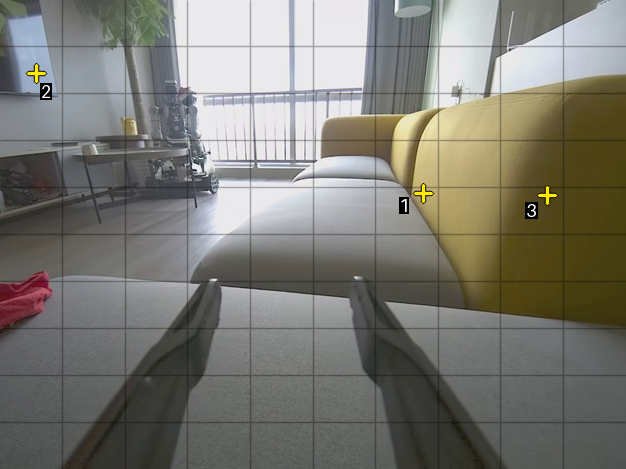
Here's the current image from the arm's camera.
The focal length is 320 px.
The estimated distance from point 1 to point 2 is 270.3 centimeters.
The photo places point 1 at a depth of 116.7 centimeters.
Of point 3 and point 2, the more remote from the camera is point 2.
